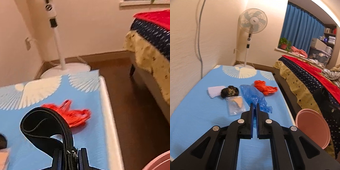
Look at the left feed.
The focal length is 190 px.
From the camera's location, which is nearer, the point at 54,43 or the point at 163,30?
the point at 163,30

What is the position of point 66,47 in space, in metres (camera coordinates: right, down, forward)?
(-0.154, -0.329, 1.636)

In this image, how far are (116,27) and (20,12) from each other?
0.794 m

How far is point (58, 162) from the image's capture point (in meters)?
0.097

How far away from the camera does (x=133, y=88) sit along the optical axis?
4.122 ft

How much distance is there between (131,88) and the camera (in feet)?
4.137

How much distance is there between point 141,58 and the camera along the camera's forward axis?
874 mm

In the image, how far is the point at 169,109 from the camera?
0.649 m

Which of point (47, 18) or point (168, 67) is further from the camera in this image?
point (47, 18)

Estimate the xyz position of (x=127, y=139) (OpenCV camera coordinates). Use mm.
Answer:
(201, 248, 858)

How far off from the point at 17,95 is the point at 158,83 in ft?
1.782

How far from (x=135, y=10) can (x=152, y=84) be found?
0.933 metres

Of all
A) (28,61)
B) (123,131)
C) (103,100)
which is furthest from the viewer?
(28,61)

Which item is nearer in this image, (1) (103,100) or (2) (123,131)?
(1) (103,100)

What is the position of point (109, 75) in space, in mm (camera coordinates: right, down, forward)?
(184, -74, 1455)

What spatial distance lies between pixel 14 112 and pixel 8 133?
0.095 metres

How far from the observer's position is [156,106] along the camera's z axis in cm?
104.1

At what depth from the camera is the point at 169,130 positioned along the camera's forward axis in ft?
2.818

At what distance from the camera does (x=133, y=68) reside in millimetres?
1331

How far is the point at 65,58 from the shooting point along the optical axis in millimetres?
1672

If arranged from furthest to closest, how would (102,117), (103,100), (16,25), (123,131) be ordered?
(16,25)
(123,131)
(103,100)
(102,117)

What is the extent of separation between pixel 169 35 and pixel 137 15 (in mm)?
546

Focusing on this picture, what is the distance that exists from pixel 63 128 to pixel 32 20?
1583 mm
